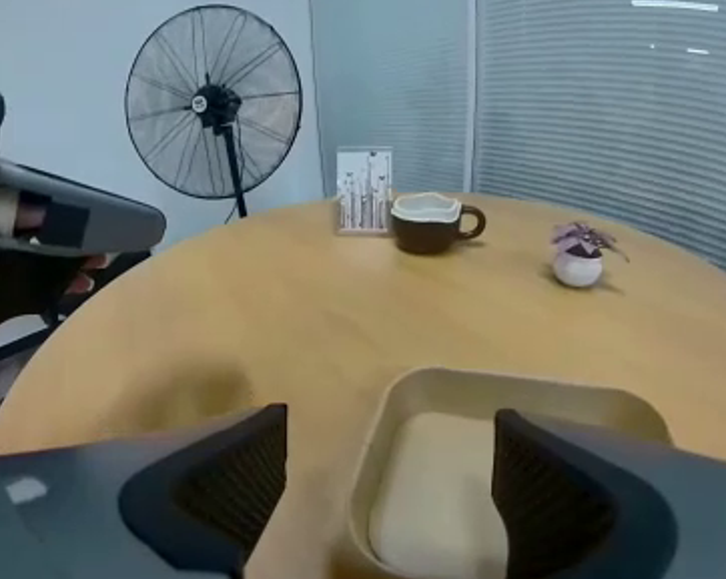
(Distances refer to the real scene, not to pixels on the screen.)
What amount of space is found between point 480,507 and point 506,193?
0.957 metres

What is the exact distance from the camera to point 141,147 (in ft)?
3.286

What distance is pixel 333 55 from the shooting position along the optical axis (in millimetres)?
1280

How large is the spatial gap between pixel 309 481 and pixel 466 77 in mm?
1092

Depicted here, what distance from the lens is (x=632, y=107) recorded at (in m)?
0.491

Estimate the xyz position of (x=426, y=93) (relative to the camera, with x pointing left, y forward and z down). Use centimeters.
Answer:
(-22.0, 96.7, -72.0)

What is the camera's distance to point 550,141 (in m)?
0.703

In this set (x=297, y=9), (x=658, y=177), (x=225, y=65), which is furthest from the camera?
(x=297, y=9)

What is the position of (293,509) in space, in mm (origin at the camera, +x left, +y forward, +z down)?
(40, 147, 120)

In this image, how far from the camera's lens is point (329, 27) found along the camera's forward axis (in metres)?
1.219

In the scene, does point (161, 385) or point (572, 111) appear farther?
point (572, 111)

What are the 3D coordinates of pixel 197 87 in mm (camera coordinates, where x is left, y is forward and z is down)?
(661, 975, -768)

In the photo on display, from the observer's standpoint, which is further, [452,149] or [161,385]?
[452,149]

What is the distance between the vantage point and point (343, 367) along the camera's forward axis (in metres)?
0.241

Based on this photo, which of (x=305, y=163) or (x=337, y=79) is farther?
(x=305, y=163)

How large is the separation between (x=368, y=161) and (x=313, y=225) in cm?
15.7

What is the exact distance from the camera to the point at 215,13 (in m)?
0.804

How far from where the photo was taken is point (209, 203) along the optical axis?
154.0 cm

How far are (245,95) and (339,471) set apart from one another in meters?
1.276

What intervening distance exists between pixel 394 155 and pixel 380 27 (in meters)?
0.551

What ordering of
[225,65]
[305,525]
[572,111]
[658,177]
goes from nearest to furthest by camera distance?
[305,525] → [658,177] → [572,111] → [225,65]

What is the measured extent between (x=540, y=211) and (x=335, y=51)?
132.8cm

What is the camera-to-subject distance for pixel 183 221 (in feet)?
5.006
